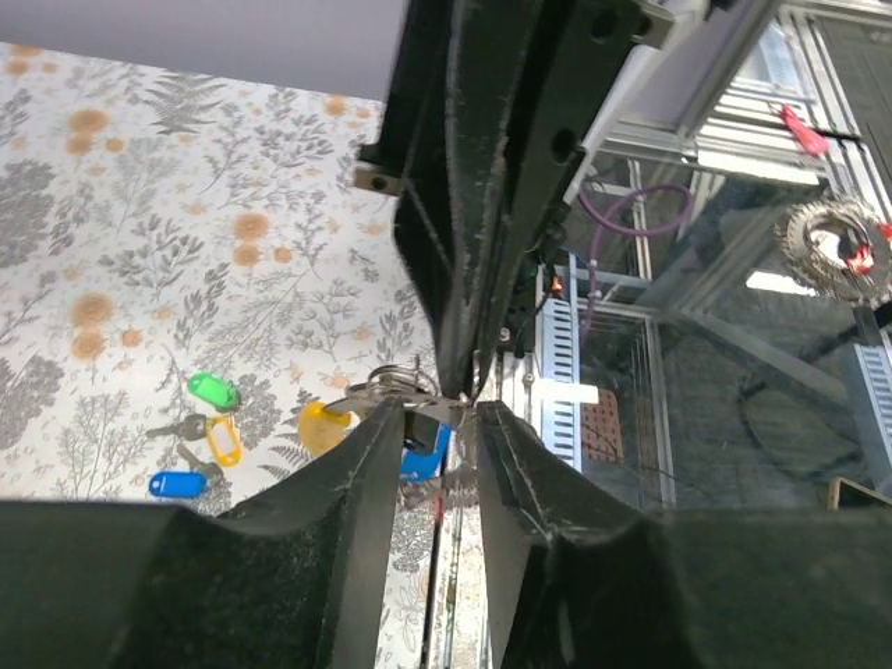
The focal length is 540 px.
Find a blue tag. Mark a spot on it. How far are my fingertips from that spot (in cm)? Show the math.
Where the fingertips would meet: pixel (435, 409), depth ≈ 14.9 cm
Blue tag: pixel (169, 484), depth ≈ 46.6 cm
Ahead = object depth − fingertip depth = 46.6 − 14.9 = 31.7 cm
Right of the fingertips ≈ -23.9 cm
Down from the fingertips ≈ 10.5 cm
Distance = √(ahead² + right² + down²) = √(31.7² + (-23.9)² + 10.5²) = 41.1 cm
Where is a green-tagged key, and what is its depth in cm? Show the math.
Pixel: (205, 386)
Edges: (188, 381), (239, 403)
Span in the image = √((239 − 188)² + (403 − 381)²) = 56 px
True span ≈ 5.5 cm
Distance from the camera = focal length × true span ÷ span in the image = 540 × 5.5 ÷ 56 = 53.0 cm
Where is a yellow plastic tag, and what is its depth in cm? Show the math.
Pixel: (225, 442)
Edges: (216, 417), (232, 465)
Span in the image = √((232 − 216)² + (465 − 417)²) = 51 px
True span ≈ 4.7 cm
Distance from the camera = focal length × true span ÷ span in the image = 540 × 4.7 ÷ 51 = 49.8 cm
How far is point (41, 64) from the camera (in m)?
0.698
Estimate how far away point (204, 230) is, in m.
0.602
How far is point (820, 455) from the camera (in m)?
0.562
